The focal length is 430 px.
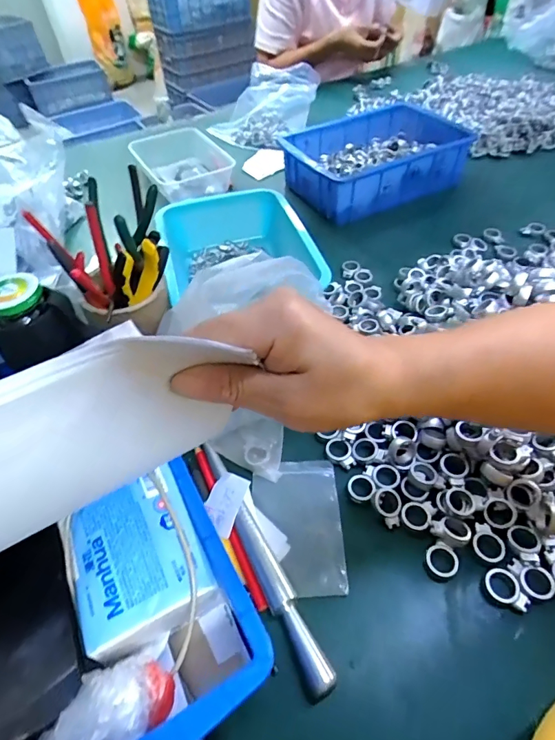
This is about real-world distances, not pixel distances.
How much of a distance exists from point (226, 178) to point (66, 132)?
75.97 inches

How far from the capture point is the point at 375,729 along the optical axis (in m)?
0.318

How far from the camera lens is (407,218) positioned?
2.243 ft

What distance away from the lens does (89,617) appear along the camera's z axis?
26.8cm

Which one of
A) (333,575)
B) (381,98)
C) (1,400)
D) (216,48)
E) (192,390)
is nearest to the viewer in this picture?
(1,400)

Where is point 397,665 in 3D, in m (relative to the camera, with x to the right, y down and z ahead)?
(0.096, 0.237, 0.342)

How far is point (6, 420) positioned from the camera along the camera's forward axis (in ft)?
0.501

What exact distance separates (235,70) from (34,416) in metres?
2.450

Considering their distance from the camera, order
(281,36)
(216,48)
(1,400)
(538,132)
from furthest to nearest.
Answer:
1. (216,48)
2. (281,36)
3. (538,132)
4. (1,400)

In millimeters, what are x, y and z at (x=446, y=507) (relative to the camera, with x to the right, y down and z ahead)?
(149, 121, 377)

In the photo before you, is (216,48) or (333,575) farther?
(216,48)

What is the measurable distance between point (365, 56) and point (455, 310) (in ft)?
3.006

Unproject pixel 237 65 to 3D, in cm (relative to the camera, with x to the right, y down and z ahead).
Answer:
(-19.2, -147.2, 206.8)

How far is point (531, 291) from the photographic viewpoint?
0.433m

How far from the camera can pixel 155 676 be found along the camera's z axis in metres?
0.266

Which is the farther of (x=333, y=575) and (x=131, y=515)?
(x=333, y=575)

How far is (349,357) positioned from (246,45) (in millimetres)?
2332

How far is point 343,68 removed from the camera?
3.704ft

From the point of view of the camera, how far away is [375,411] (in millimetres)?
218

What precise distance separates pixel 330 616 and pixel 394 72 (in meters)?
1.107

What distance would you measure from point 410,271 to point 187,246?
13.38 inches

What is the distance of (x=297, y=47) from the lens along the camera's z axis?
1102 mm

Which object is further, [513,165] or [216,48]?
[216,48]
